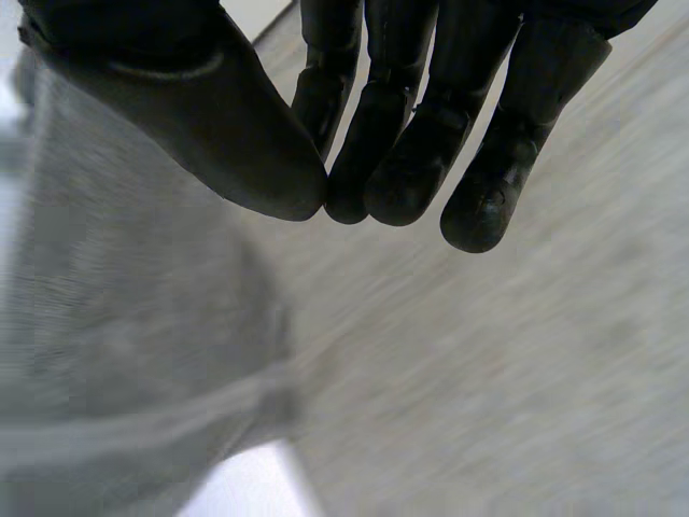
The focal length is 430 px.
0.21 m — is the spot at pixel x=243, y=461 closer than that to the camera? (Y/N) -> N.
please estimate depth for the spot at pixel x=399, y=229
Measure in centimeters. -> 56.9 cm.
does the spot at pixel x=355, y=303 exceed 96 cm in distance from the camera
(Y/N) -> N.
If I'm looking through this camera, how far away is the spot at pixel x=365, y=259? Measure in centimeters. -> 57.9 cm.
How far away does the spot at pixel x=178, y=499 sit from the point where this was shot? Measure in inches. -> 15.5 in.
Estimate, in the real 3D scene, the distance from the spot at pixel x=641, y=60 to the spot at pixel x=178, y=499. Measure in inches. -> 27.0 in.
